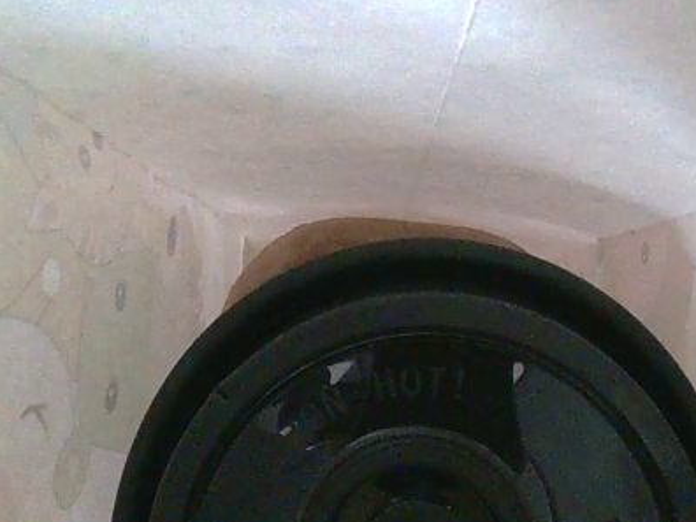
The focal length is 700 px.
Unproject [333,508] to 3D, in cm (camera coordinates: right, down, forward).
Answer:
(-0.2, 2.8, 7.8)

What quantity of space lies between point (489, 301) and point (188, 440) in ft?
0.125

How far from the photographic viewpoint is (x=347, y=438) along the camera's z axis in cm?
8.0

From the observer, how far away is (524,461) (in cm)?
7.8

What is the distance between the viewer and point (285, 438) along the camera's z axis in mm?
81

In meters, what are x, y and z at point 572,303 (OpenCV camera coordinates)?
(0.030, 0.006, 0.090)

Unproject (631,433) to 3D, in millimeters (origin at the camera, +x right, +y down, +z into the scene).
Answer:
(33, 20, 77)

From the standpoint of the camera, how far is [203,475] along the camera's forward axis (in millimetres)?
81

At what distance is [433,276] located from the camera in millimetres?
91

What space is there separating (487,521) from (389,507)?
1.1cm

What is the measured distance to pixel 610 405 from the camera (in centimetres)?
7.7

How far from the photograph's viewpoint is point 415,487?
78mm

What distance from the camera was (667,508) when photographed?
7.6 centimetres

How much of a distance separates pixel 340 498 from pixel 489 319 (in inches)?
1.06

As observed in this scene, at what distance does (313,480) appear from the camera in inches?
3.14
